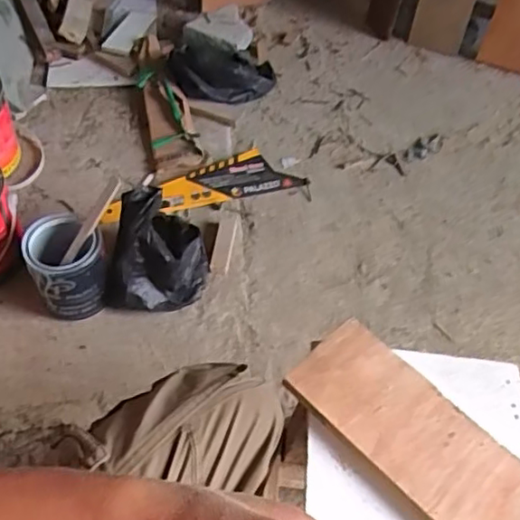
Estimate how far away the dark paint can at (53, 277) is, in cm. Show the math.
Edges: (64, 213), (64, 320)
True span ~ 15.7 cm
Span in pixels = 320 - 213 = 107 px
Focal length ~ 620 px
Depth = focal length * true span / span in pixels = 620 * 15.7 / 107 = 91.0 cm
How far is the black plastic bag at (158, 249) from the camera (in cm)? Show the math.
Edges: (157, 187), (157, 312)
True span ~ 18.8 cm
Span in pixels = 312 - 187 = 125 px
Depth = focal length * true span / span in pixels = 620 * 18.8 / 125 = 93.2 cm
